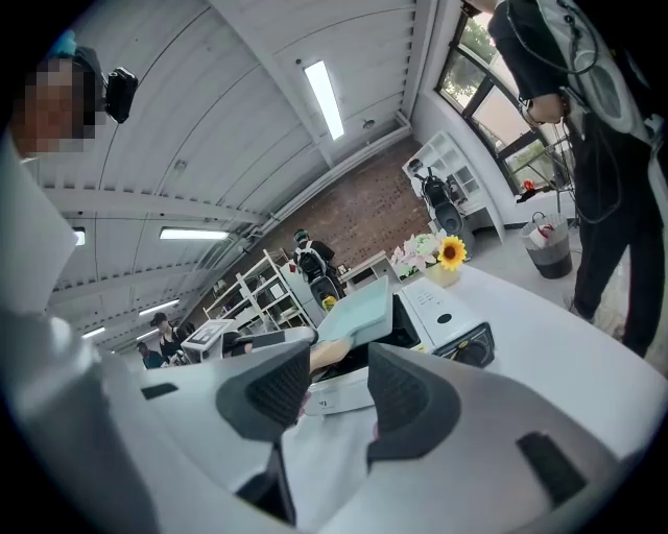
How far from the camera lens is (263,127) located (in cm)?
152.1

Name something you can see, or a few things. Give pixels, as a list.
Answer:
- pan (360,308)

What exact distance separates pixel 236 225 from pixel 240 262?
1.279 m

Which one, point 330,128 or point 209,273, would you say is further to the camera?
point 209,273

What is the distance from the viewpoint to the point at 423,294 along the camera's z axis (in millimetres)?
314

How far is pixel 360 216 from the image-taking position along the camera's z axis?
3.243m

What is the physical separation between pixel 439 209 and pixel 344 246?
2.013 m

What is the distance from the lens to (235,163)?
178.2 cm

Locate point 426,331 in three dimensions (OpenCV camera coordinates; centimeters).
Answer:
(13.5, 9.6, 21.2)

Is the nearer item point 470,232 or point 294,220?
point 470,232

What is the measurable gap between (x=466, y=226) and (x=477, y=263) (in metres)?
0.953

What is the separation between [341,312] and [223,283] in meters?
4.382

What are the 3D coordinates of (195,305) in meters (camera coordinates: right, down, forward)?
(-4.527, 1.195, 3.975)

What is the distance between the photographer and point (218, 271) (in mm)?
3824

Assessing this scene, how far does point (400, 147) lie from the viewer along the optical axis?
282.9cm

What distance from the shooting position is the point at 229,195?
2263mm

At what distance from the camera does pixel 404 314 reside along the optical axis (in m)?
0.290

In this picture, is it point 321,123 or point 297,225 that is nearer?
point 321,123
